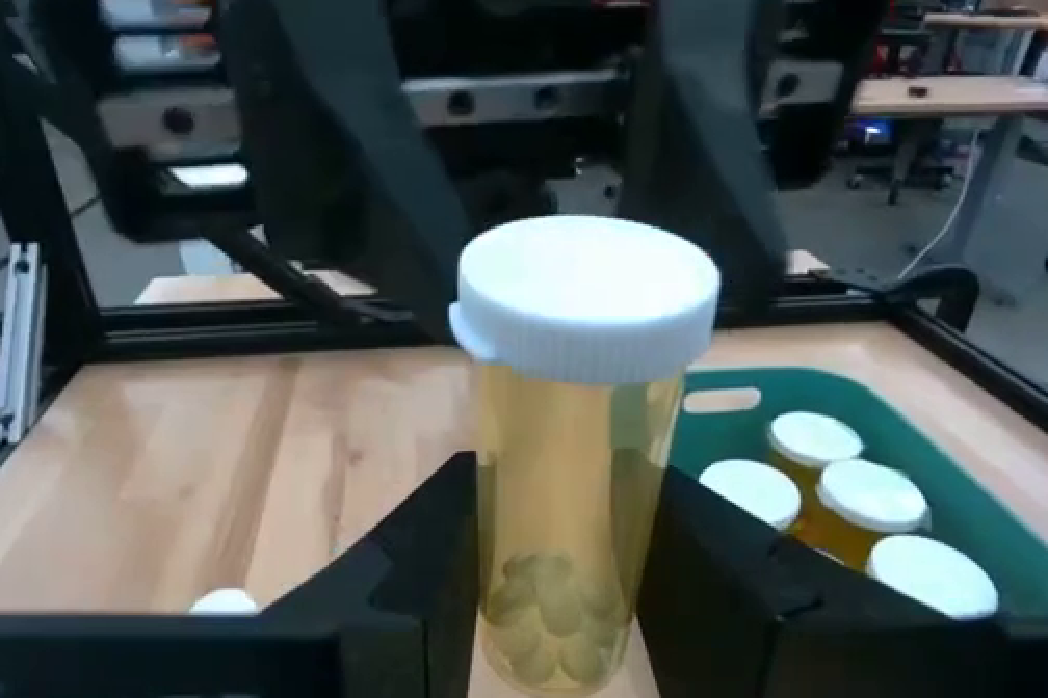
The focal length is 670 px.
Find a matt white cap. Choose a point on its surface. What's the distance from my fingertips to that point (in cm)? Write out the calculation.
Where the fingertips would meet: pixel (547, 474), depth ≈ 10.9 cm
Matt white cap: pixel (753, 485), depth ≈ 31.7 cm
Forward = object depth - fingertip depth = 31.7 - 10.9 = 20.8 cm
Right of the fingertips ≈ 11.8 cm
Down from the fingertips ≈ 4.1 cm
Straight-line distance = sqrt(forward^2 + right^2 + down^2) = sqrt(20.8^2 + 11.8^2 + 4.1^2) = 24.3 cm
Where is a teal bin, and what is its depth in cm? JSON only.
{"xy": [1044, 588], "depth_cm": 26.2}
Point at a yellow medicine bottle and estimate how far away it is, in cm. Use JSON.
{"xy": [583, 312], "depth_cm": 5.9}
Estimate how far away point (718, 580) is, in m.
0.068
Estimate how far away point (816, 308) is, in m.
0.617
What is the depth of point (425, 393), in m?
0.522
